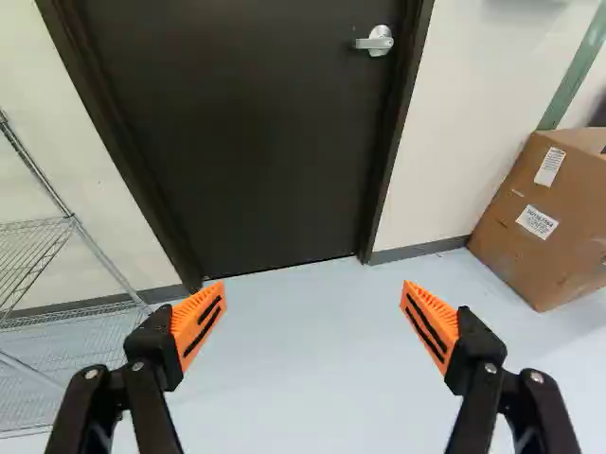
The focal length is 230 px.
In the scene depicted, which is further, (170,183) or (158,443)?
(170,183)

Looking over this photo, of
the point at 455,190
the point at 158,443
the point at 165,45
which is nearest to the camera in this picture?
the point at 158,443

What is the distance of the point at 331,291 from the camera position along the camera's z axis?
3.614 ft

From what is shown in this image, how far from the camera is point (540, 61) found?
81.1 centimetres

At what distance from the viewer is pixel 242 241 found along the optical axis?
3.545ft

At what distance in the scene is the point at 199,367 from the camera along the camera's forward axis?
2.756 ft

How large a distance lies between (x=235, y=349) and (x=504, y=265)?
1.361 metres

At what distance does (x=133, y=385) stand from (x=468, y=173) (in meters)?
1.320

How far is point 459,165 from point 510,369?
0.865 metres

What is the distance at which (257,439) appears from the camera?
68.4 centimetres

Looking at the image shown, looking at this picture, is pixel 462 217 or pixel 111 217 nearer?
pixel 111 217

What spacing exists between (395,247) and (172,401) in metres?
1.170

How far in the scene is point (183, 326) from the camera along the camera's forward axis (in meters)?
0.125

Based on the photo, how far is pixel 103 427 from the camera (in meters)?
0.093

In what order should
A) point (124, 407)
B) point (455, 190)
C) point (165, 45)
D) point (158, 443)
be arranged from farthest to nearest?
point (455, 190)
point (165, 45)
point (124, 407)
point (158, 443)

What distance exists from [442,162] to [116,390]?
118.6 cm

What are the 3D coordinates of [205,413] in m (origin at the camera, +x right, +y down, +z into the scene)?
(-0.340, 0.580, 0.731)

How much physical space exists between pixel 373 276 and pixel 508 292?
2.224 ft

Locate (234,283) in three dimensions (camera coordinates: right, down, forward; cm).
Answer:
(-38.5, 23.8, 114.7)

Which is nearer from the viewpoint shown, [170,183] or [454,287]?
[170,183]

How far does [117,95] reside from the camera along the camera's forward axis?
64.7 centimetres

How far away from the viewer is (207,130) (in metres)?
0.763

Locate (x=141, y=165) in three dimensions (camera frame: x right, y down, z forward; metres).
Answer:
(-0.561, -0.234, 0.748)
